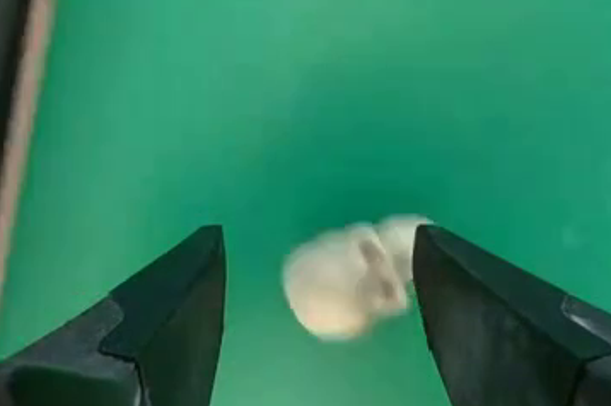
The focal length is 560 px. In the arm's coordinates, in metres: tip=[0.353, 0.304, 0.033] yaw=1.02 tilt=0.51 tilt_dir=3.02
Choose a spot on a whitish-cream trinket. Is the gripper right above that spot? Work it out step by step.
Whitish-cream trinket: pixel (352, 277)
Going straight down, the gripper lands at: (322, 252)
Error right in the image ≈ 0.007 m
Error up in the image ≈ -0.005 m
Image right, in the arm's axes = (cos(yaw), sin(yaw)) = (cos(1.02), sin(1.02)) = (0.523, 0.852)
Image up, in the arm's axes = (-sin(yaw), cos(yaw)) = (-0.852, 0.523)
Move = error right * image right + error up * image up = 0.007 * (0.523, 0.852) + (-0.005) * (-0.852, 0.523) = (0.008, 0.003) m
Target = tip + move = (0.353, 0.304) + (0.008, 0.003) = (0.361, 0.307) m
Length of the move = sqrt(0.008^2 + 0.003^2) = 0.009 m
Lined up (within 0.02 m)? 0.009 < 0.02, so yes
